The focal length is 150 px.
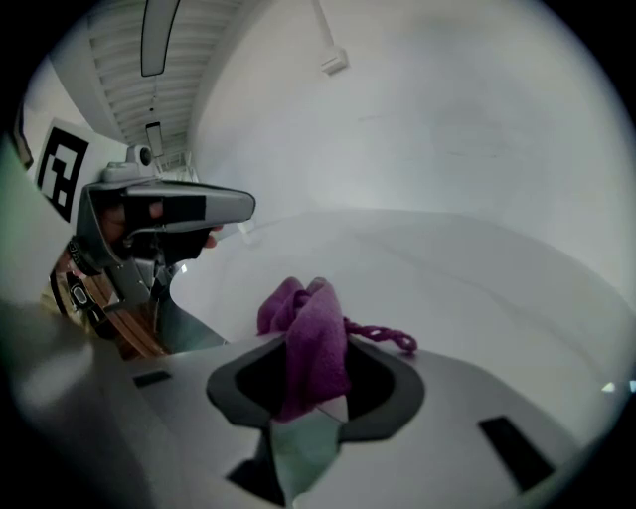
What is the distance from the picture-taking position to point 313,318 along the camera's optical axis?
0.091 metres

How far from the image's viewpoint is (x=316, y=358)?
7.3 cm

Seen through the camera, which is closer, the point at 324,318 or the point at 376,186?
the point at 324,318

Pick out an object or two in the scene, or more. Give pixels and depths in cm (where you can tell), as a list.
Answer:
- cloth (306,323): 8.9 cm
- tabletop (477,288)

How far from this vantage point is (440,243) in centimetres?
25.2

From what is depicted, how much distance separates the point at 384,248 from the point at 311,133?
577 mm

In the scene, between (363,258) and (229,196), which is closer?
(229,196)

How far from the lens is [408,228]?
1.088 ft

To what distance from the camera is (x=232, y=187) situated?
1.279m

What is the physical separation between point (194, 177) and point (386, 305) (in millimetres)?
3918

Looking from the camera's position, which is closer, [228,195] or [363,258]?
[228,195]

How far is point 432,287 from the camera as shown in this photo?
17.5 centimetres

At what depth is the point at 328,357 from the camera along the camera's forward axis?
0.235 ft

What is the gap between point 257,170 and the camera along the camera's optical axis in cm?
88.5

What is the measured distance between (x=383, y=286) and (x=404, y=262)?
0.222ft

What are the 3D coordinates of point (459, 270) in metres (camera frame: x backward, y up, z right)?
(-0.182, -0.024, 0.215)

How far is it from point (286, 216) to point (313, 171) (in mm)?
358

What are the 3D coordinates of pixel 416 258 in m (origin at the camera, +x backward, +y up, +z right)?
(-0.233, -0.006, 0.167)
